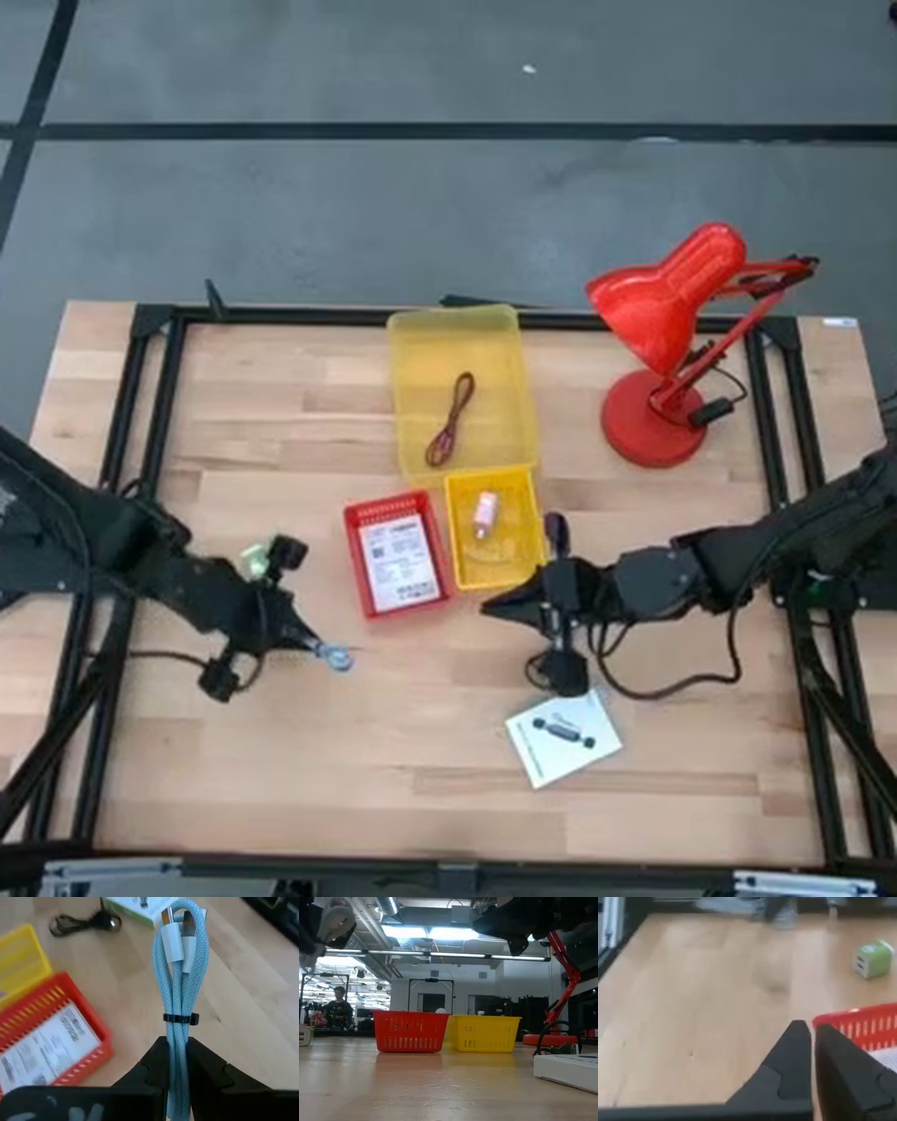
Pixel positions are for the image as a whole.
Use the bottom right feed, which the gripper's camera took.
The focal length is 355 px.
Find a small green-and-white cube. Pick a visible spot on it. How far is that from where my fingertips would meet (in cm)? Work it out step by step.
Where the fingertips would meet: at (818, 1051), depth: about 10.9 cm
Small green-and-white cube: at (873, 958), depth: about 40.9 cm
Ahead = object depth - fingertip depth = 40.9 - 10.9 = 30.0 cm
Right of the fingertips: about 9.2 cm
Down from the fingertips: about -5.6 cm
Distance = sqrt(ahead^2 + right^2 + down^2) = sqrt(30.0^2 + 9.2^2 + (-5.6)^2) = 31.9 cm
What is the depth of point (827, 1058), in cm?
8.4
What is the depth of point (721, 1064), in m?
0.32
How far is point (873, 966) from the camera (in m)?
0.41
